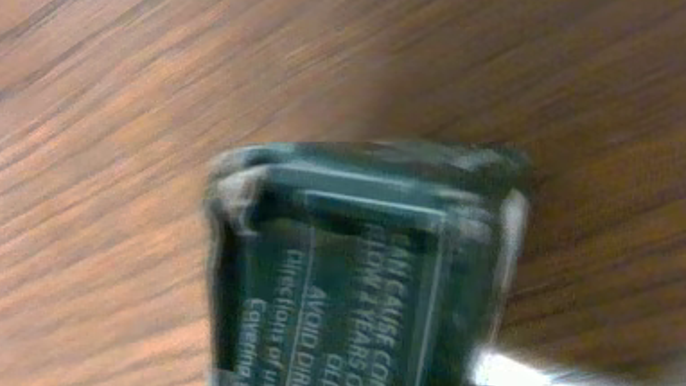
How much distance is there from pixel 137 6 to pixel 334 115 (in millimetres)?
54

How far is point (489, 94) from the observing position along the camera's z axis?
4.23 inches

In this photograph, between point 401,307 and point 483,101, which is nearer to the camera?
point 401,307

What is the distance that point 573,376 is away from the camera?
0.349 feet

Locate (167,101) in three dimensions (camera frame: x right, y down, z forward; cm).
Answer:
(-4.0, -2.1, 13.3)

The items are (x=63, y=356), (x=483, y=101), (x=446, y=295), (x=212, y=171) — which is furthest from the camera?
(x=63, y=356)

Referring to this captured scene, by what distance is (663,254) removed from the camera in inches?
3.90

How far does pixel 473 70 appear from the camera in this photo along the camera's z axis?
108mm

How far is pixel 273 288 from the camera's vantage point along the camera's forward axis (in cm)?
6.1

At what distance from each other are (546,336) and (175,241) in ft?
0.28

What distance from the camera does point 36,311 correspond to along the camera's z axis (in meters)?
0.16

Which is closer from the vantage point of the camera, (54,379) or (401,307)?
(401,307)

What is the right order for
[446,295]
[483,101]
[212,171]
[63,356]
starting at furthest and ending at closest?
[63,356], [212,171], [483,101], [446,295]

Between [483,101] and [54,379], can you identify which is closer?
[483,101]

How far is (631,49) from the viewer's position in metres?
0.10

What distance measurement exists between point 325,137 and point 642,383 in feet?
0.25

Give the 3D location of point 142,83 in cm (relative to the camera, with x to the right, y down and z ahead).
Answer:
(-4.6, -2.5, 13.5)

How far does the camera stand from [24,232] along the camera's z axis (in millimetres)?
155

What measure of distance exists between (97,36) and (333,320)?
0.358 feet

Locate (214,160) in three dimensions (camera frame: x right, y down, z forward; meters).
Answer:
(-0.028, -0.007, 0.130)

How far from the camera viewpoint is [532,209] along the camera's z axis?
106mm

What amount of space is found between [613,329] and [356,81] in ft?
0.22

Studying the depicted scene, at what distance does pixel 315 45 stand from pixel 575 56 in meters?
0.05
